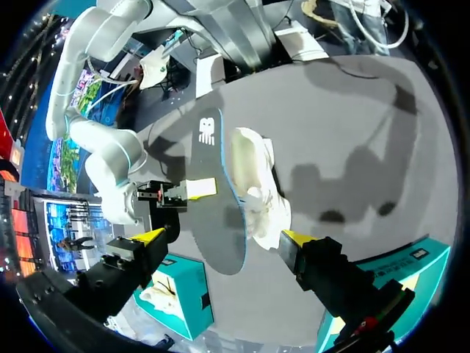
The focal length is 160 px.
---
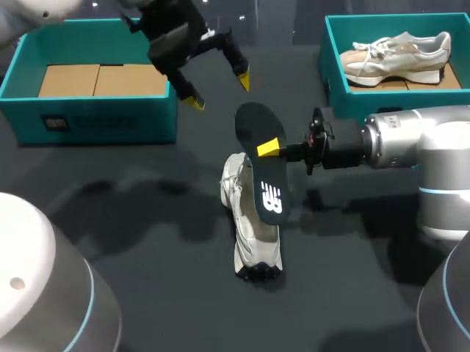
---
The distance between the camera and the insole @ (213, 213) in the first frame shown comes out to 8 inches.
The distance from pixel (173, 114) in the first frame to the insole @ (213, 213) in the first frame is 22 inches.
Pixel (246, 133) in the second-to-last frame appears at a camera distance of 13 inches.
